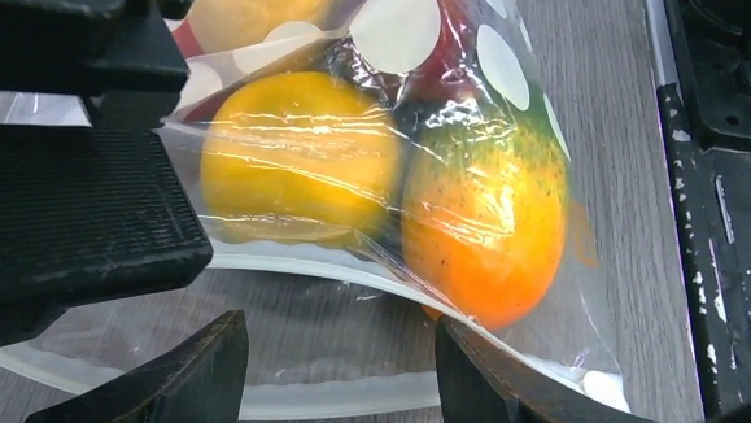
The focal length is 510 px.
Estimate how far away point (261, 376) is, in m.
0.190
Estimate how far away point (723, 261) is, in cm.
22.1
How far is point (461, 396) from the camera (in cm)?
11.5
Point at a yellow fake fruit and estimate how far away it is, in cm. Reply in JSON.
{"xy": [300, 162], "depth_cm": 15.4}
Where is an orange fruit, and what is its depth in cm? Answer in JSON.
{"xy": [487, 197], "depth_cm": 15.2}
